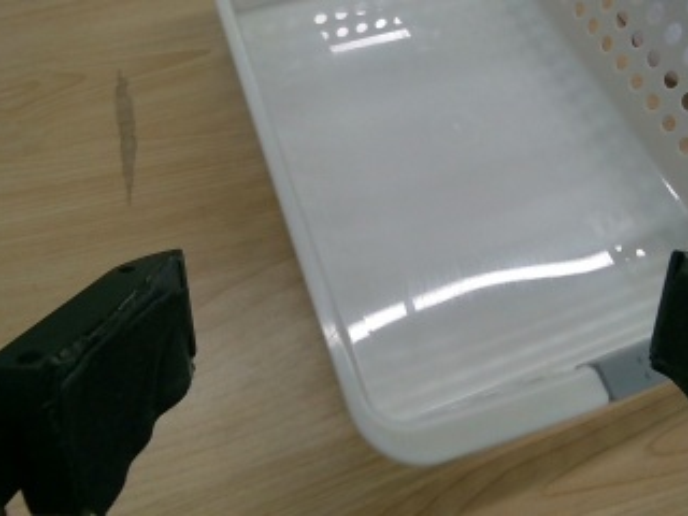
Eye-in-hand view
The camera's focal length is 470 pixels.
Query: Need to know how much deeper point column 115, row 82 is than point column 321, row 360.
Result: By about 6.9 cm.
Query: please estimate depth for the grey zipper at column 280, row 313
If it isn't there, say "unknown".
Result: unknown
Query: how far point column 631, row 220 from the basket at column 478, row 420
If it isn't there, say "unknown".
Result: They're about 16.8 cm apart.
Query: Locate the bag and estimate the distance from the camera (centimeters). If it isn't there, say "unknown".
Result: unknown
